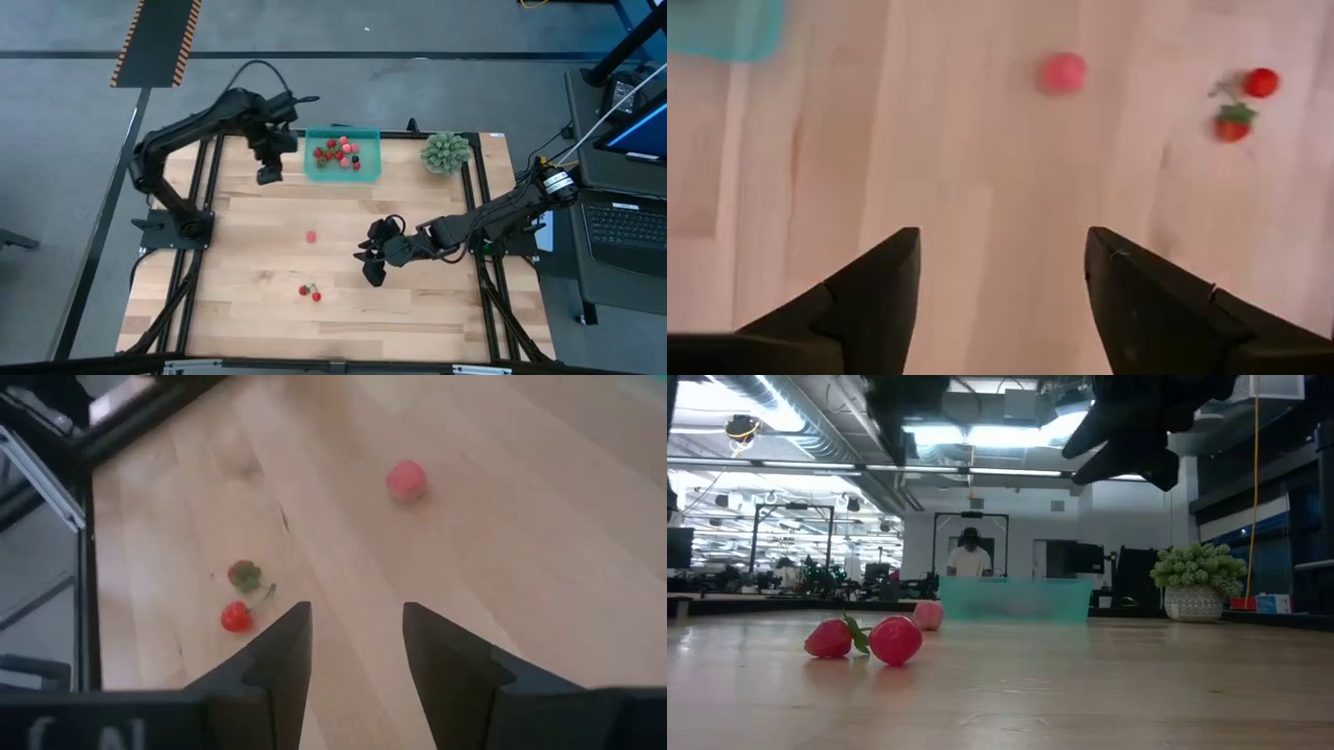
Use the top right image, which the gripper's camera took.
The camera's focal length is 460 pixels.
**Question:** How far does the spot at [750, 319] sit from the spot at [1126, 55]? I need it in inches.
**Answer:** 13.3

**Question:** Estimate depth: the spot at [989, 310]. I need it in inches.
**Answer:** 14.0

**Question:** What's the camera's distance to the tupperware @ [721, 16]? I need it in inches.
**Answer:** 10.5

